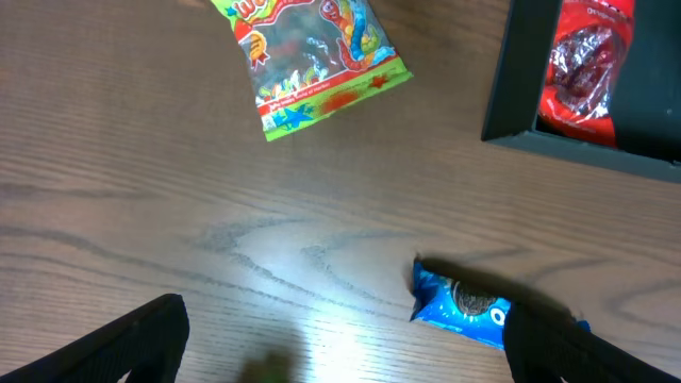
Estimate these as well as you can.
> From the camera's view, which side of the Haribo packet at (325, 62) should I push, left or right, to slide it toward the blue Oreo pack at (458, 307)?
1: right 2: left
2: left
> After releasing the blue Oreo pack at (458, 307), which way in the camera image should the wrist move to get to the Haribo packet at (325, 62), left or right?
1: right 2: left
2: left
